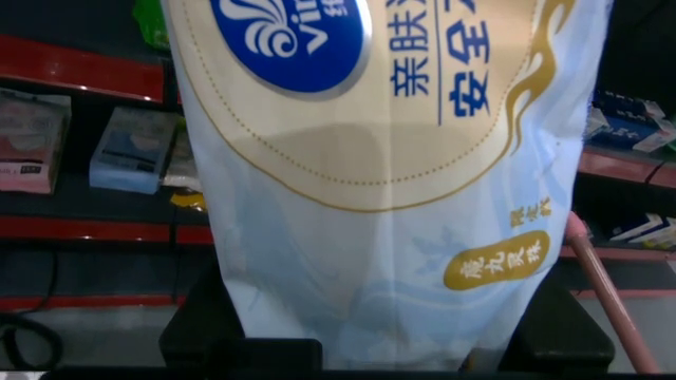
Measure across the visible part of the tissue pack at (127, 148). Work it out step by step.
Physical size ≈ 12.0 cm
Opposite edges: (100, 141), (165, 159)
Size in pixels = √((165 − 100)² + (159 − 141)²) = 67 px
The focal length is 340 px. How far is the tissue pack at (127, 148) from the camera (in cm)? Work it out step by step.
Distance from the camera = focal length × physical size ÷ size in pixels = 340 × 12.0 ÷ 67 = 60.9 cm
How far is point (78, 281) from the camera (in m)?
0.890
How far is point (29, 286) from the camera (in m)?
0.858
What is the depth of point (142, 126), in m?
0.669
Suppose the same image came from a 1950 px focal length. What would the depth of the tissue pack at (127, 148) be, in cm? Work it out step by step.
Distance from the camera = focal length × physical size ÷ size in pixels = 1950 × 12.0 ÷ 67 = 349.3 cm
